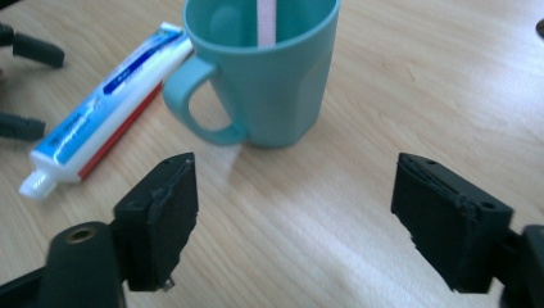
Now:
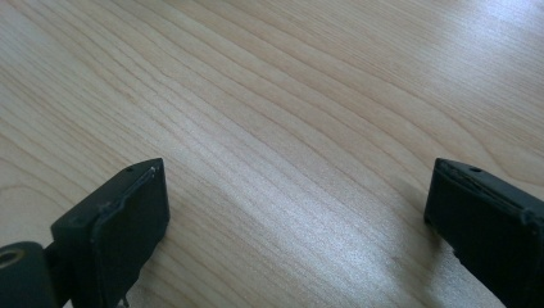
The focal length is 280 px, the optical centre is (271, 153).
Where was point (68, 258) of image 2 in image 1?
on the gripper
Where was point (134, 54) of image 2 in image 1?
[211, 239]
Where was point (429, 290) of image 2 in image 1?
out of view
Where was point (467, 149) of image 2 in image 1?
out of view
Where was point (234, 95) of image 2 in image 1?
[282, 288]
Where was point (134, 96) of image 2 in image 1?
[212, 281]
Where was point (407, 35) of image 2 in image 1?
hidden
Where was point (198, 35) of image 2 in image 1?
[256, 223]
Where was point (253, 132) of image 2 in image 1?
out of view
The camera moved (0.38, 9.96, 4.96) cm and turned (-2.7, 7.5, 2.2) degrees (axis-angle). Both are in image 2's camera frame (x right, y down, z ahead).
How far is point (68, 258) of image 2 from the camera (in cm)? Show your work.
Match in image 1: it moves with the camera, so can't triangulate
Depth by eye: about 5.3 cm
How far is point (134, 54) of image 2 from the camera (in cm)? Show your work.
Match in image 1: (211, 239)
Lens distortion: small
Corrected for the turn = (211, 239) rotated by (2.7, -7.5, -2.2) degrees = (176, 231)
Parallax in y = 231 - 54 = 177 px
Pixels from centre = 231 - 153 = 78 px
Depth = (focal length * move down - pixels from centre * move ahead) / parallax = (280 * 9.96 - 78 * 4.96) / 177 = (2788.8 - 386.88) / 177 = 2401.92 / 177 = 13.6 cm
